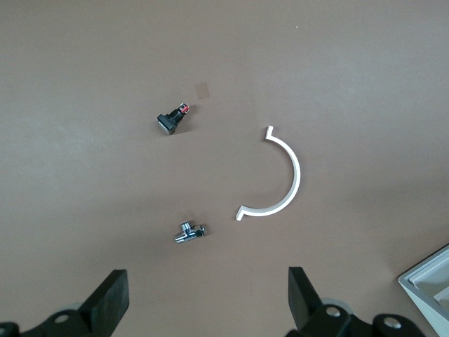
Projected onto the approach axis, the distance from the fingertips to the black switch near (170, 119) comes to 34.4 cm.
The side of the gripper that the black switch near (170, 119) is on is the left.
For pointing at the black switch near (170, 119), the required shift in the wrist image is up.
